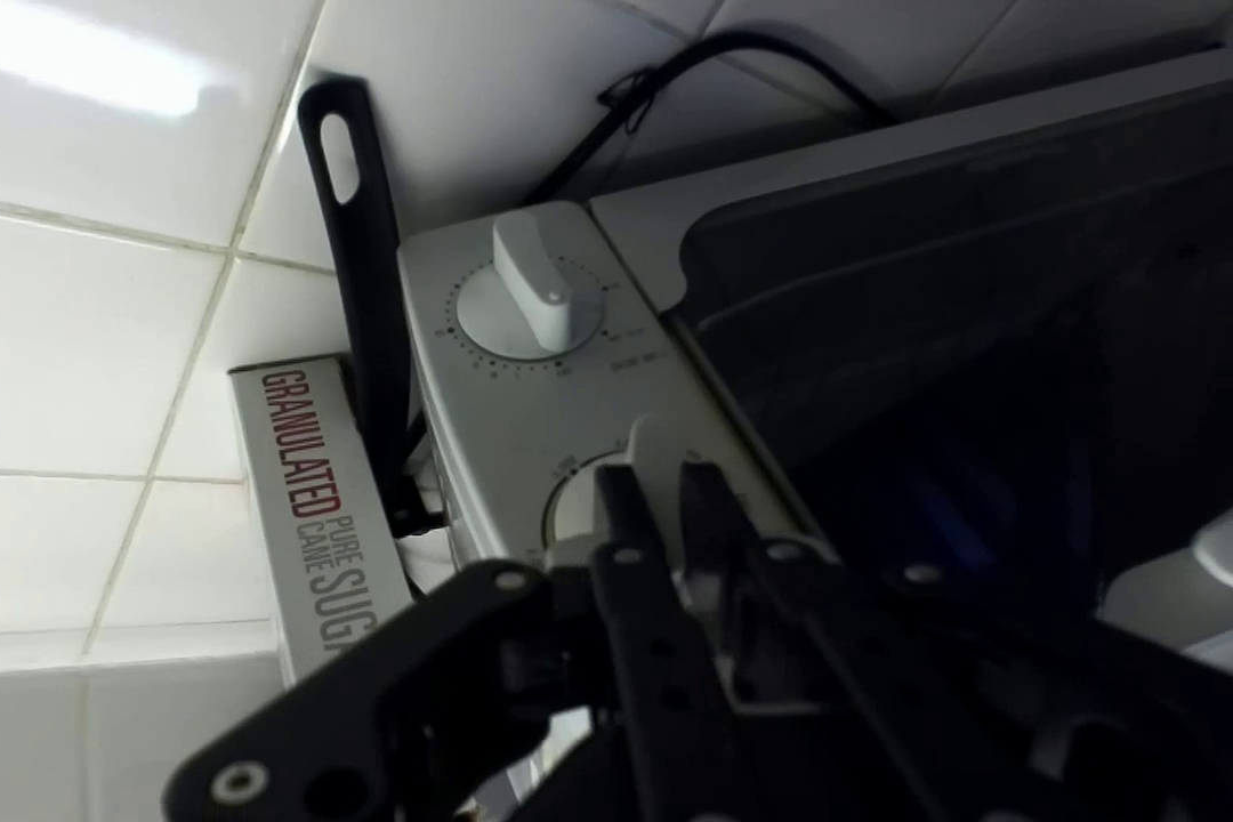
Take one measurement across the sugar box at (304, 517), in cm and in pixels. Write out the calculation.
Physical size ~ 3.8 cm
Opposite edges: (261, 526), (379, 503)
Size in the image = sqrt((379 - 261)**2 + (526 - 503)**2) = 120 px
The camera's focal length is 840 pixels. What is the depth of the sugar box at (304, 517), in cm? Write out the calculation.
Depth = focal length * physical size / size in the image = 840 * 3.8 / 120 = 26.6 cm
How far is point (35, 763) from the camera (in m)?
0.376
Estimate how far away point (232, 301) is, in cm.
27.6
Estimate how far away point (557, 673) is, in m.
0.123
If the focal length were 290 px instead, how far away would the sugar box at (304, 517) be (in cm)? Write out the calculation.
Depth = focal length * physical size / size in the image = 290 * 3.8 / 120 = 9.2 cm
